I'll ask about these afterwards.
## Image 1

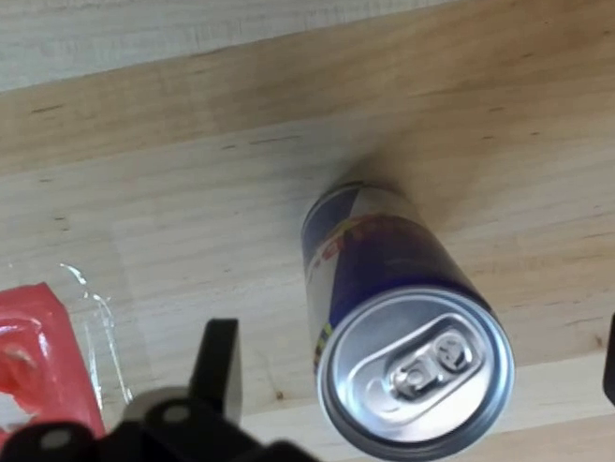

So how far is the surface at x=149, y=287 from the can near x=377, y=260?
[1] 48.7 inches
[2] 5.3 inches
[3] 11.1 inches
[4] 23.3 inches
2

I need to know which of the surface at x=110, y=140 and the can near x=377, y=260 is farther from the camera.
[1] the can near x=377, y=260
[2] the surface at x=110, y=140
2

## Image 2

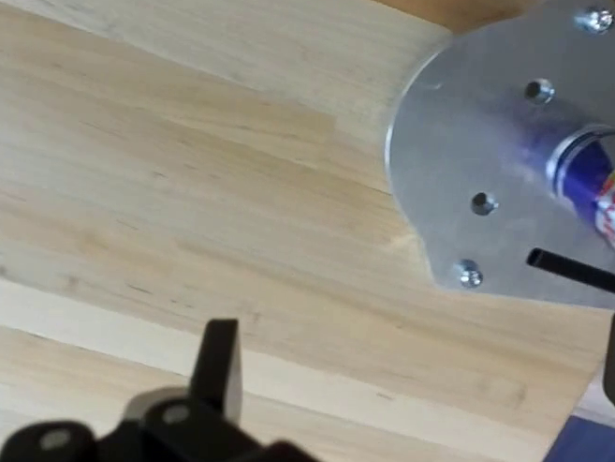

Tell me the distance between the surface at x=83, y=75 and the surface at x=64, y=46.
0.7 inches

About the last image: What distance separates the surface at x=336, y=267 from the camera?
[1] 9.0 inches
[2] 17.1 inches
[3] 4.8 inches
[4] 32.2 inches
2

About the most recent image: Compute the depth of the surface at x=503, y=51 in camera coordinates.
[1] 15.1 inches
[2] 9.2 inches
1

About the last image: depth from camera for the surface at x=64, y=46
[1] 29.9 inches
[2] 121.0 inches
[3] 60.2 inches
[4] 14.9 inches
4

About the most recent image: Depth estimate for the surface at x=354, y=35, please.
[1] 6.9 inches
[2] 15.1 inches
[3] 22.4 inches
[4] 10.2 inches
2

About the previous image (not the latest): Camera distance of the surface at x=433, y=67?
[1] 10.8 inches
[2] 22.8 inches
1

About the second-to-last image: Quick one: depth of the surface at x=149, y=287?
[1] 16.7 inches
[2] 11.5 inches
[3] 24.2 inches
2

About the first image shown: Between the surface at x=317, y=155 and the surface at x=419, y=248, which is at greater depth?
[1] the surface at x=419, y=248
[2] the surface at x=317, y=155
2

